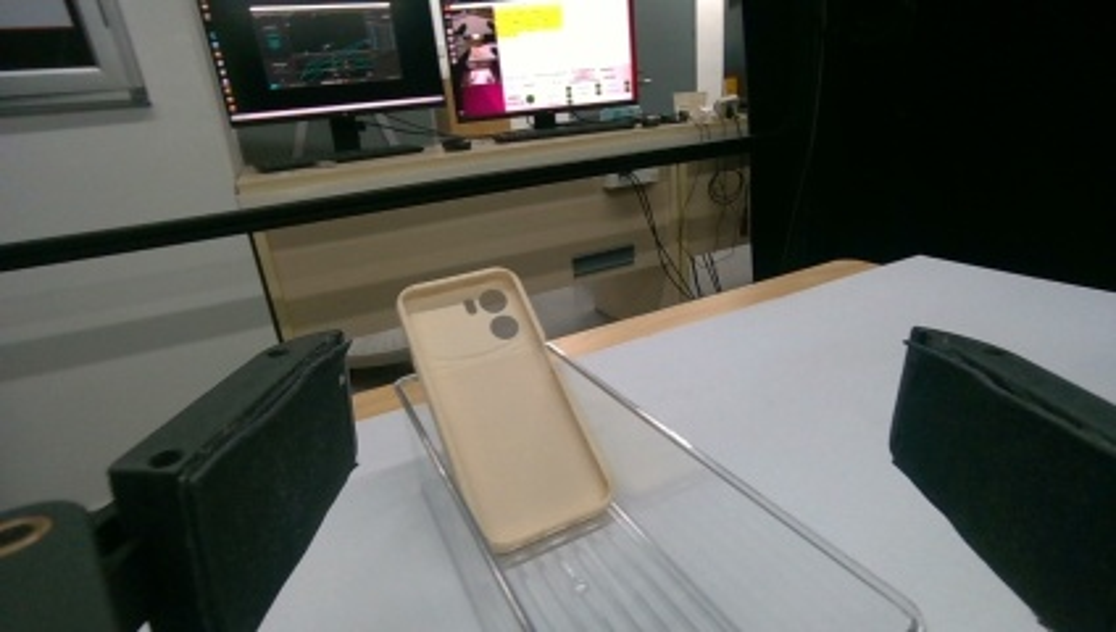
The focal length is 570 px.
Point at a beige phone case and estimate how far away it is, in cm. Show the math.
Pixel: (525, 462)
Edge pixels: (445, 280), (555, 531)
Apparent size = sqrt((555 - 445)**2 + (531 - 280)**2) = 274 px
Actual size ~ 16.8 cm
Distance = focal length * actual size / apparent size = 570 * 16.8 / 274 = 34.9 cm
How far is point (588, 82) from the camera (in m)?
1.856
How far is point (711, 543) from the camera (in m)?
0.263
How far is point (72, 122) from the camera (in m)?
1.079
